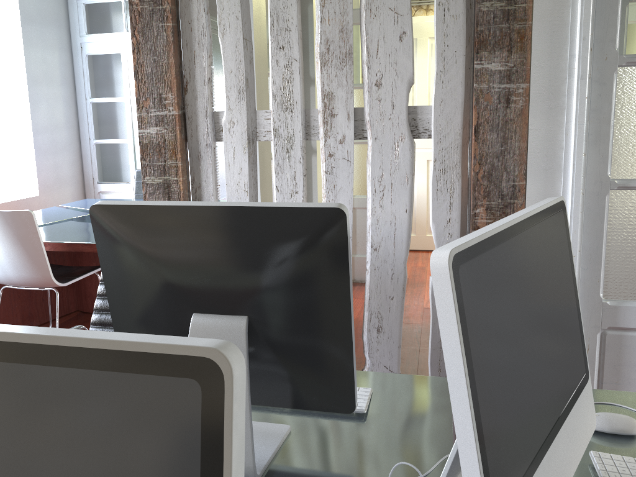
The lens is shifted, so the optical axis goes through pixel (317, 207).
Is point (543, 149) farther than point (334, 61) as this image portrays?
No

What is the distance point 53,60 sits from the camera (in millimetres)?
5463

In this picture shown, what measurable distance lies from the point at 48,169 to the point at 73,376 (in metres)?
5.65

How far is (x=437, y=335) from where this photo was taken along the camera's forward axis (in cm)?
209

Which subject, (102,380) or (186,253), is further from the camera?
(186,253)

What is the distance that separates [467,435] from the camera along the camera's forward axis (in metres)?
0.60

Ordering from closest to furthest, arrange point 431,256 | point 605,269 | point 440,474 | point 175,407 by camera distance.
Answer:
point 175,407, point 431,256, point 440,474, point 605,269

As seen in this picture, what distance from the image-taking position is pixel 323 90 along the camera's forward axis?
80.2 inches

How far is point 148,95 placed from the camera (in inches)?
84.5

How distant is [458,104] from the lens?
194 cm

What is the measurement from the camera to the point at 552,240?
88 cm

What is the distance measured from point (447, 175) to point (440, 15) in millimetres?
559

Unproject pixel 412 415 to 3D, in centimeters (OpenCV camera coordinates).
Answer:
(20, 44, 117)

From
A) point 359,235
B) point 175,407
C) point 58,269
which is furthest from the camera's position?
point 359,235

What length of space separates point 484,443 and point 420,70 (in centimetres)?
500

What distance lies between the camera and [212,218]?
961mm

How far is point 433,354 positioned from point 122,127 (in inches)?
198

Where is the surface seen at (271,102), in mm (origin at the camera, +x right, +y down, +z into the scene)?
(-179, -403, 2097)

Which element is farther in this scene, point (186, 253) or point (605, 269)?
point (605, 269)

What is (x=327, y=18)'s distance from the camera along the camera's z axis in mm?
1990

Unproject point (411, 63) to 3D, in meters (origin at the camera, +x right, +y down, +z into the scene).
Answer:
(0.33, -0.51, 1.95)

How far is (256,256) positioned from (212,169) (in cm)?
129

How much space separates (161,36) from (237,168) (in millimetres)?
573
